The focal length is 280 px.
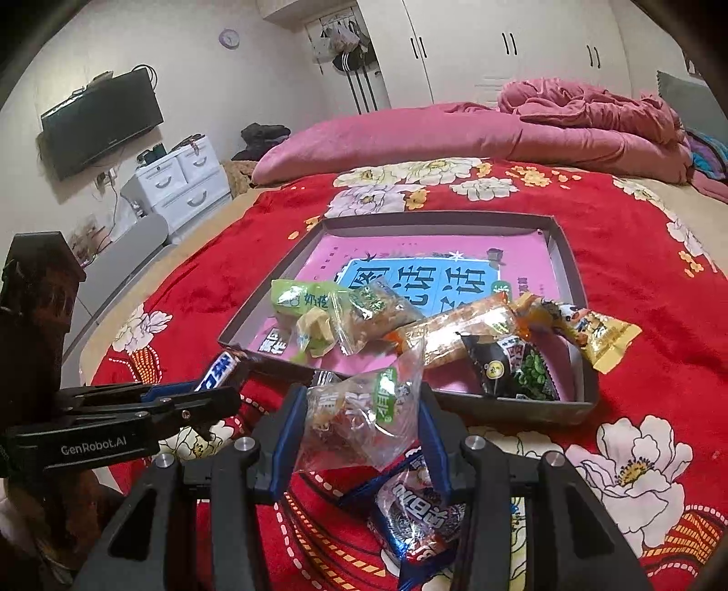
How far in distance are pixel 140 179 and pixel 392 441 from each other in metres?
1.579

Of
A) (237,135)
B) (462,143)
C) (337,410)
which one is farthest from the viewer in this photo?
(237,135)

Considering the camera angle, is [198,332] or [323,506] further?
[198,332]

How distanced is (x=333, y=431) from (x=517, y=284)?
0.704 ft

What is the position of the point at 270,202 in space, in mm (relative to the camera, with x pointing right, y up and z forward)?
(-200, 256, 554)

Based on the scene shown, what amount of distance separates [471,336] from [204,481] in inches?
6.28

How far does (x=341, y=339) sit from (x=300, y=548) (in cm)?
15.0

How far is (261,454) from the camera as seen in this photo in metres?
0.070

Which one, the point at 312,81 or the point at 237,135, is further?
the point at 312,81

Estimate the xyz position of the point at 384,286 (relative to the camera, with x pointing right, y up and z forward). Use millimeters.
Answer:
(19, 26, 229)

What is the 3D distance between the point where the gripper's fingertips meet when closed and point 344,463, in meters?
0.035

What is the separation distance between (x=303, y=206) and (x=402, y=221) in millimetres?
251

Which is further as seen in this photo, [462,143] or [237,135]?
[237,135]

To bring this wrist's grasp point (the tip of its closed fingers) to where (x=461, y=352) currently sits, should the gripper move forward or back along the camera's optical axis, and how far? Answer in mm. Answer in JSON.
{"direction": "forward", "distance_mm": 46}

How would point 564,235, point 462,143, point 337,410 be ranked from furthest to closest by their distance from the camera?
point 462,143, point 564,235, point 337,410

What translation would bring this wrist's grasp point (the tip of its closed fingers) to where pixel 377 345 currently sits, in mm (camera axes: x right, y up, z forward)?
(12, 15, 96)

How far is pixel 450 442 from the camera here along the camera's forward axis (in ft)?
0.246

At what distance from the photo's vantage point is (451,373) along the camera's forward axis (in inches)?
7.35

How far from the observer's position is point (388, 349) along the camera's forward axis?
0.716ft

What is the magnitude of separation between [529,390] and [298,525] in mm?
166

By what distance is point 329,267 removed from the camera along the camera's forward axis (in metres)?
0.328

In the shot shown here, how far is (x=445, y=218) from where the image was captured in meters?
0.306

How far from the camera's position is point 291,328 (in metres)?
0.246

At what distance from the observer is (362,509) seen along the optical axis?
13.5 centimetres

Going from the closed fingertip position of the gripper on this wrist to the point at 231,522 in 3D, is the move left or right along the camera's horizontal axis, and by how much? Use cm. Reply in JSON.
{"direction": "left", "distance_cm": 2.9}

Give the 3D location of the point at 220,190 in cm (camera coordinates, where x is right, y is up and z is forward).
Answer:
(-84.9, 77.4, 140.7)

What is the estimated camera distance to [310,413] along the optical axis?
0.108 m
